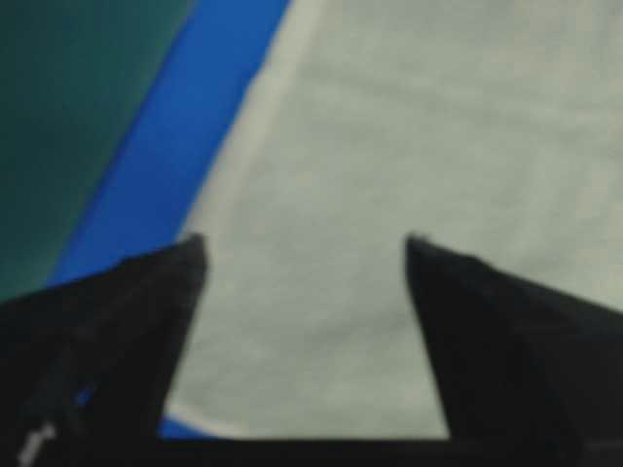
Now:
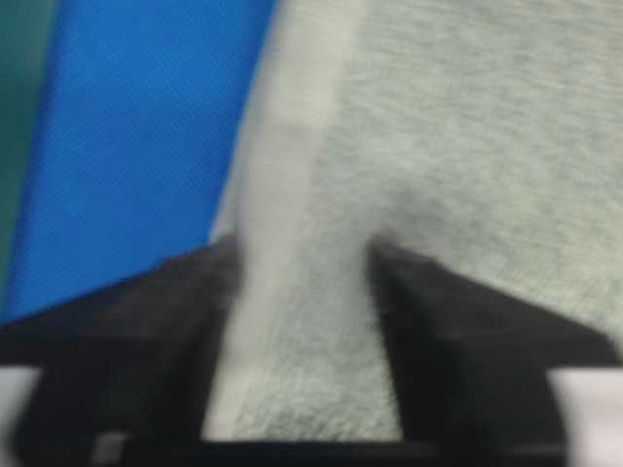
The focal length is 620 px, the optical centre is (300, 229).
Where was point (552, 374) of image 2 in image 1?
moved
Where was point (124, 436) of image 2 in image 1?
on the gripper
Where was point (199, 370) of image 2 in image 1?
on the gripper
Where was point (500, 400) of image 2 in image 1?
on the gripper
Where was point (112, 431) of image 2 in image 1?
on the gripper
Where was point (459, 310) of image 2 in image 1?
on the gripper
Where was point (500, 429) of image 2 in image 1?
on the gripper
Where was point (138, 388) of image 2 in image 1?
on the gripper
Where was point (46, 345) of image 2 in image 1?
on the gripper
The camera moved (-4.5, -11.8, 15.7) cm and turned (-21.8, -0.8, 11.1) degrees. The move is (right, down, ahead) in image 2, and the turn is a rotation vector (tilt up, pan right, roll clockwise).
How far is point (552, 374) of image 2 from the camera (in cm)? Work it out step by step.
Same point in image 1: it moved, so can't triangulate
Depth ~ 8.8 cm
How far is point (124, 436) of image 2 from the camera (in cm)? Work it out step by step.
Same point in image 1: it moves with the camera, so can't triangulate
Depth ~ 8.7 cm
